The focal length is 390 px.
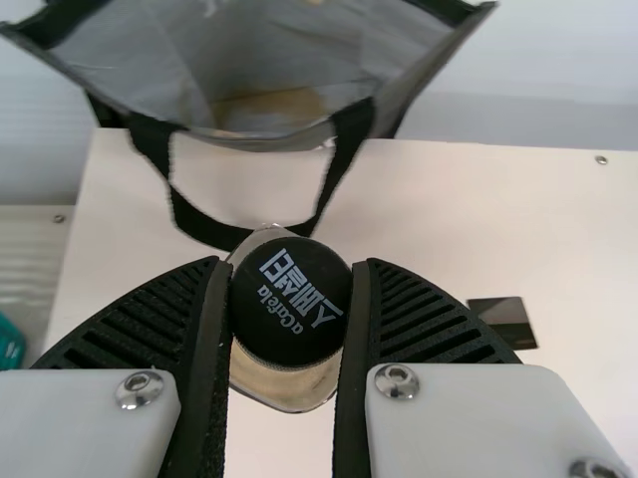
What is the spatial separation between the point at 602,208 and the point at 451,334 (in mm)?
497

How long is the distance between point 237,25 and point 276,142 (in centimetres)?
31.4

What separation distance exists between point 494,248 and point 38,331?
1.662 feet

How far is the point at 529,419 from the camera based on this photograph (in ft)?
0.201

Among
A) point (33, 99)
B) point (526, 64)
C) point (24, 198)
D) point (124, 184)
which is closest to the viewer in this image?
point (124, 184)

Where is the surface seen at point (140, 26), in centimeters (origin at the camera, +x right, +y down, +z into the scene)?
(-12.2, -14.1, 26.2)

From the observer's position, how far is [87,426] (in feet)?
0.195

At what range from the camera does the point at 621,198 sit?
48.1 centimetres

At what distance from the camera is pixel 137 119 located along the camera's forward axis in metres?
0.207

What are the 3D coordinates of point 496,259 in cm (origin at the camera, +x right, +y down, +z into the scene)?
(18.6, 2.8, 40.5)

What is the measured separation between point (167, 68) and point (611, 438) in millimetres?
497

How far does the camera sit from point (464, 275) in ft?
1.275

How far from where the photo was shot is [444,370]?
7.1 centimetres

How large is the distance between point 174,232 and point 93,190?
89 mm

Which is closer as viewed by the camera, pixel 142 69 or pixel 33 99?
pixel 142 69

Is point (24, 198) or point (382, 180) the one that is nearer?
point (382, 180)

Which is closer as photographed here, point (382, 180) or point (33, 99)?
point (382, 180)

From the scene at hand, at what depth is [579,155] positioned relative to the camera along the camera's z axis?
508 millimetres

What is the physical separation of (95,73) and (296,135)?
142 mm

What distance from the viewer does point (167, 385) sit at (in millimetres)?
67

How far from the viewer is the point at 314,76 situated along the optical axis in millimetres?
539

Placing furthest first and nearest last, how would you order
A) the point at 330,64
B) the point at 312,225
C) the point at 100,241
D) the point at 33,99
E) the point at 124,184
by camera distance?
the point at 33,99
the point at 330,64
the point at 124,184
the point at 100,241
the point at 312,225

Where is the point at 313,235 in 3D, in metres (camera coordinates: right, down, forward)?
(-0.005, 0.003, 0.381)
